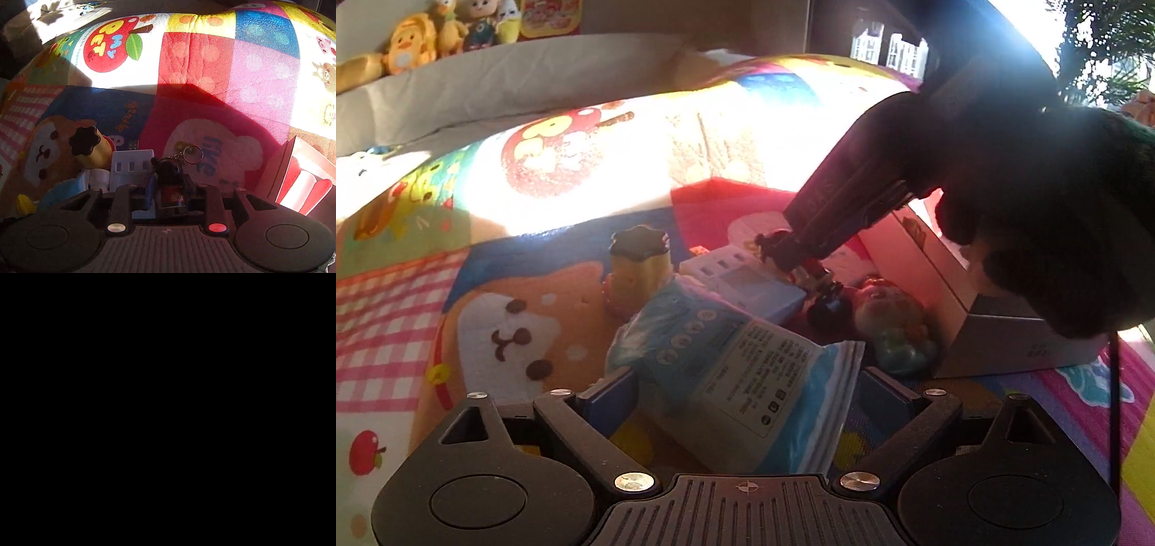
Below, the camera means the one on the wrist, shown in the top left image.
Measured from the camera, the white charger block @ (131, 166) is 7.1 inches away.
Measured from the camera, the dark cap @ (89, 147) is 6.6 inches away.
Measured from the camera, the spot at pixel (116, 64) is 9.9 inches away.
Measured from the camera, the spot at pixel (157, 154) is 8.2 inches away.
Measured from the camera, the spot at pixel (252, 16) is 7.4 inches away.
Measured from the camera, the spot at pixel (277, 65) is 7.1 inches away.
